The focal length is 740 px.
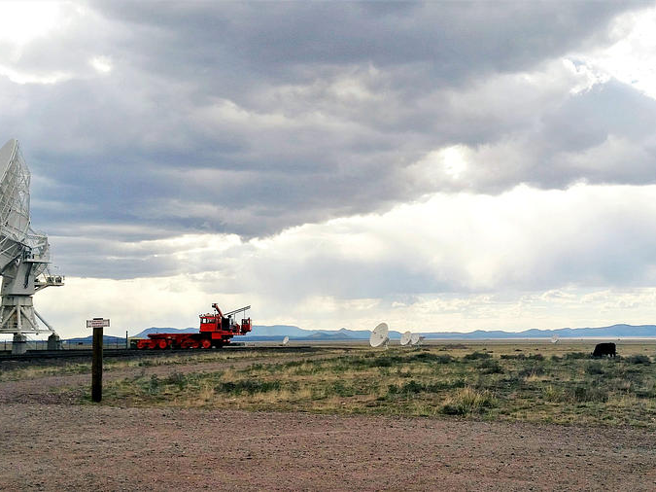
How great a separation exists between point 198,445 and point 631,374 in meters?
23.3

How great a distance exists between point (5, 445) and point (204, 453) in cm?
376

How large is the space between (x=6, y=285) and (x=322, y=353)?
28.4m

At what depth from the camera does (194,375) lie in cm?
3306

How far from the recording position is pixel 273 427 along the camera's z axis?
16.1 metres

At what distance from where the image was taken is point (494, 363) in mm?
39977

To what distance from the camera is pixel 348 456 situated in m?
12.8

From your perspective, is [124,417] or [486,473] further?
[124,417]

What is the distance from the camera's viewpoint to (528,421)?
17477 mm

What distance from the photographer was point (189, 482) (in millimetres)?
10607

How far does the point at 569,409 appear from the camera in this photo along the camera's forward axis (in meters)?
19.5

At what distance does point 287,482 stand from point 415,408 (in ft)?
31.4

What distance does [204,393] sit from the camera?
79.8ft

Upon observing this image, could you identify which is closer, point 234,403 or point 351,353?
point 234,403

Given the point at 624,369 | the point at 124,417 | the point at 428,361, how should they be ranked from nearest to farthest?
the point at 124,417 < the point at 624,369 < the point at 428,361

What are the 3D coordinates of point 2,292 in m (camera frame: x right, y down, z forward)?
(-28.61, 4.06, 64.63)

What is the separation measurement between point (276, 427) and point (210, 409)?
3912 mm

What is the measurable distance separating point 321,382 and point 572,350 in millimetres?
55322

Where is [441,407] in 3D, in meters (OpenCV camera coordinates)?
(2.99, 4.26, 19.57)

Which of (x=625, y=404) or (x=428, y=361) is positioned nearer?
(x=625, y=404)

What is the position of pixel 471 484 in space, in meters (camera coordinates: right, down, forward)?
(2.08, 3.46, 10.77)

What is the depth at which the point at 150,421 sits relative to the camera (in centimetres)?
1684

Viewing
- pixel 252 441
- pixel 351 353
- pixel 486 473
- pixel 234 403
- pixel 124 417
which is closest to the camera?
pixel 486 473
